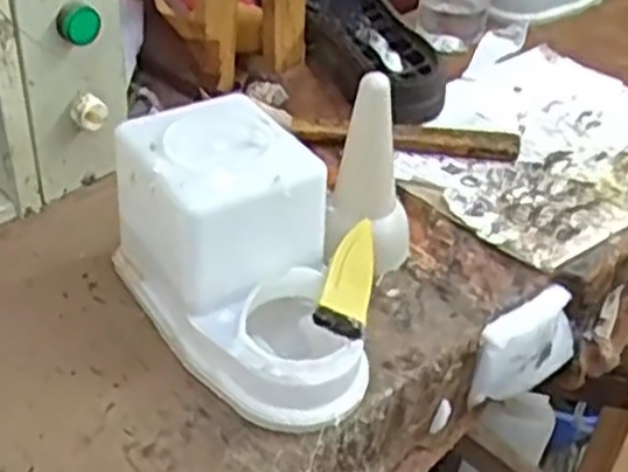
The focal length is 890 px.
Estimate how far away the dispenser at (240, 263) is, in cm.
55.6
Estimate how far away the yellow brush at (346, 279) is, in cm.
55.5
